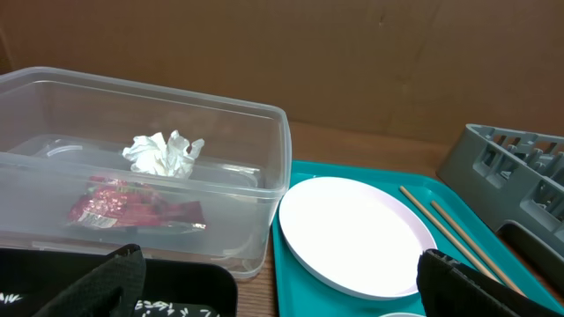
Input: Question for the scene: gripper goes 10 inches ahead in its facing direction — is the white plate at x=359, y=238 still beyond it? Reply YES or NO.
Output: NO
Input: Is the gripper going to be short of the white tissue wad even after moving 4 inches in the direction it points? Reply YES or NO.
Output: YES
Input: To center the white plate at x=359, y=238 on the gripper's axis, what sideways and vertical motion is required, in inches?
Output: right 3.6 inches, down 6.3 inches
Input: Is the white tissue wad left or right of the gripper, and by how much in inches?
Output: left 5.5 inches
